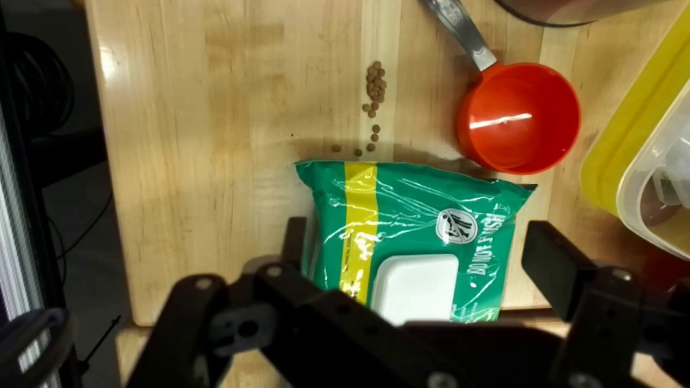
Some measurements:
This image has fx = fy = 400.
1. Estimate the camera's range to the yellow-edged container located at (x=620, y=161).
0.268 m
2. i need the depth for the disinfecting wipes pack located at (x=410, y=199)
0.268 m
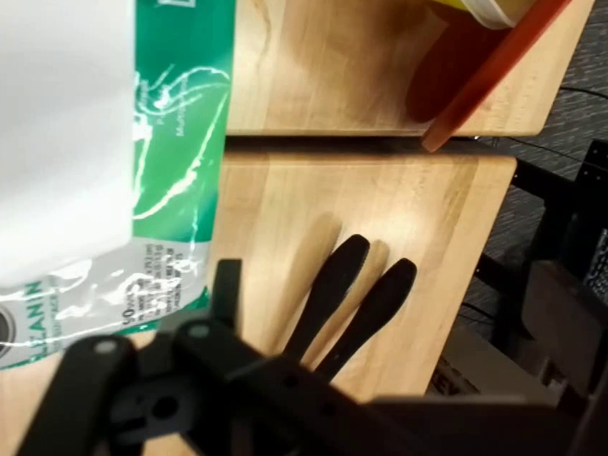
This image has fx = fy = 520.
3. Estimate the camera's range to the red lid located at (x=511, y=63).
0.235 m
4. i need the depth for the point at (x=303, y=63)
0.274 m
